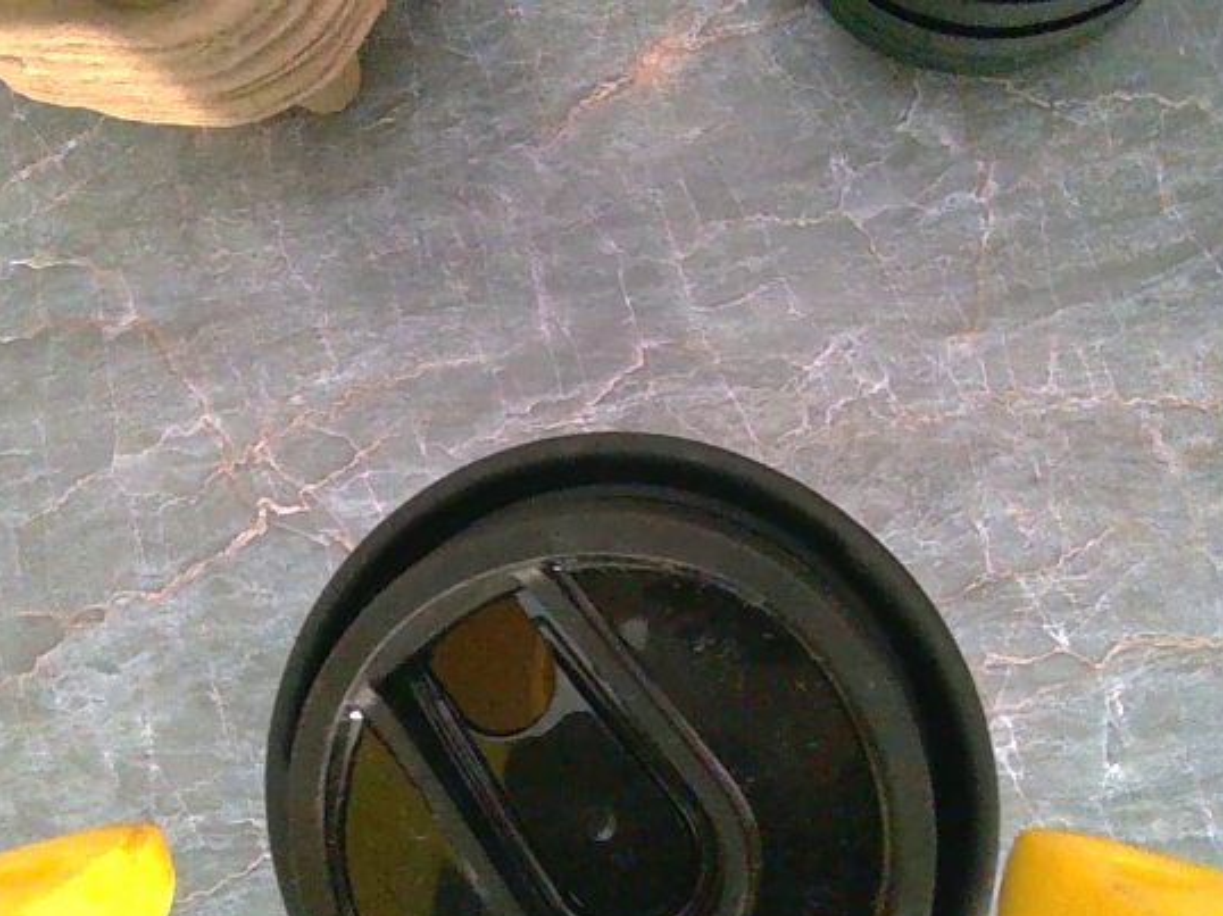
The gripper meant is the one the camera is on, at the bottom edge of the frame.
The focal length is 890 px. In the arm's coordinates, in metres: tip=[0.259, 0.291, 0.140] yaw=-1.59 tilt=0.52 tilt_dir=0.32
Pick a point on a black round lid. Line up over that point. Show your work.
Black round lid: pixel (635, 783)
Going straight down, the gripper lands at: (595, 862)
Error right in the picture ≈ 0.004 m
Error up in the picture ≈ 0.009 m
Picture right, in the arm's axes = (cos(yaw), sin(yaw)) = (cos(-1.59), sin(-1.59)) = (-0.019, -1.000)
Picture up, in the arm's axes = (-sin(yaw), cos(yaw)) = (1.000, -0.019)
Move = error right × picture right + error up × picture up = 0.004 × (-0.019, -1.000) + 0.009 × (1.000, -0.019) = (0.009, -0.004) m
New position = tip + move = (0.259, 0.291) + (0.009, -0.004) = (0.268, 0.287) m
Distance to move = √(0.009² + (-0.004)²) = 0.010 m
Already lined up (within 0.02 m)? 0.010 < 0.02, so yes
